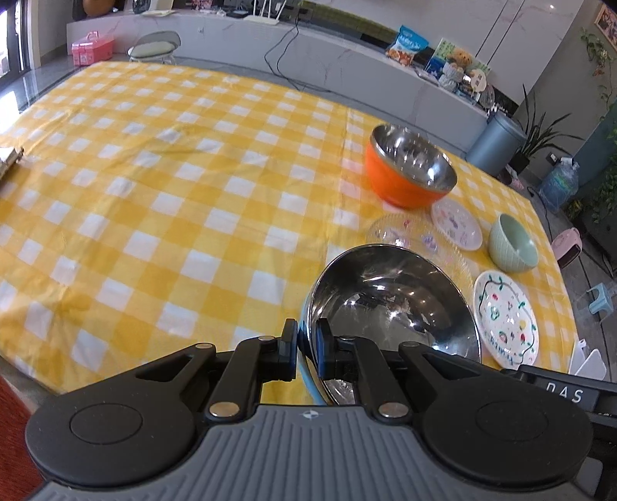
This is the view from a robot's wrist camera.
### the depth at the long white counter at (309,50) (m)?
1.264 meters

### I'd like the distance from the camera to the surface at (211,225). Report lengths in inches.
10.4 inches

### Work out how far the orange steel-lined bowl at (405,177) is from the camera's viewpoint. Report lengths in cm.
29.2 centimeters

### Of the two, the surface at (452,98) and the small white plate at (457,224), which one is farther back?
the surface at (452,98)

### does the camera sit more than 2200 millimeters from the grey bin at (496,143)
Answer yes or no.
no

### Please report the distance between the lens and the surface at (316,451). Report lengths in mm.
47 millimeters

